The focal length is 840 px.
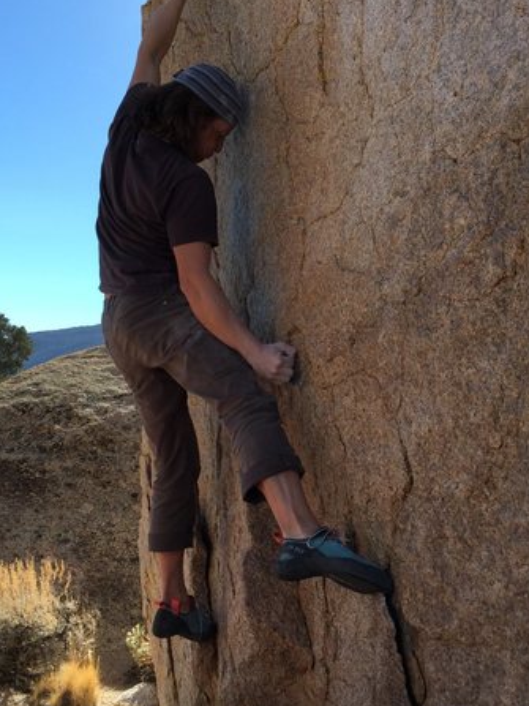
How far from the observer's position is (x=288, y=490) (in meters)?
2.43

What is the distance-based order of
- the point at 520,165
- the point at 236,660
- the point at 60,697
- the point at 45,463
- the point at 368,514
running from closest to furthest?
the point at 520,165, the point at 368,514, the point at 236,660, the point at 60,697, the point at 45,463

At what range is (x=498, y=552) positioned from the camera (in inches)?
80.7

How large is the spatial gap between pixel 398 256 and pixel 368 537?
2.70 feet

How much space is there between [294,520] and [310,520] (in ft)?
0.15

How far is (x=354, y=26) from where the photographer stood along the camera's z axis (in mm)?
2546

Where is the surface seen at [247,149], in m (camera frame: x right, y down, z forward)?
(-0.07, -0.77, 3.13)

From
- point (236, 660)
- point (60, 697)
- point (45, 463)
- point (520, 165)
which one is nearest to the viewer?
point (520, 165)

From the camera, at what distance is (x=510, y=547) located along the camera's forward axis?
79.5 inches

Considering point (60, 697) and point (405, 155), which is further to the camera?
point (60, 697)

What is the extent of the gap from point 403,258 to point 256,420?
0.66 m

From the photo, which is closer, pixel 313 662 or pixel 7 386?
pixel 313 662

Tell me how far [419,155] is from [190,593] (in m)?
1.98

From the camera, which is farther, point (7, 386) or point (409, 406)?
point (7, 386)

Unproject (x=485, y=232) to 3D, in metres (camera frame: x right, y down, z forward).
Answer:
(0.55, -0.30, 2.07)

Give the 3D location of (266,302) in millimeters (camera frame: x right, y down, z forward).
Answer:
(6, -180, 2976)

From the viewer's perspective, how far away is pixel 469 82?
2115 millimetres

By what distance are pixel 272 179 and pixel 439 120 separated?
869 mm

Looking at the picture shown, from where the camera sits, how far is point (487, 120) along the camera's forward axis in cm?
207

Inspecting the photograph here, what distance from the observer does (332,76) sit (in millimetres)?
2648

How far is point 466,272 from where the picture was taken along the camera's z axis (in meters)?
2.12

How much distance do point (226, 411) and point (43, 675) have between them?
15.8 ft

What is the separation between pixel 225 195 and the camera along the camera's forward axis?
3347 mm
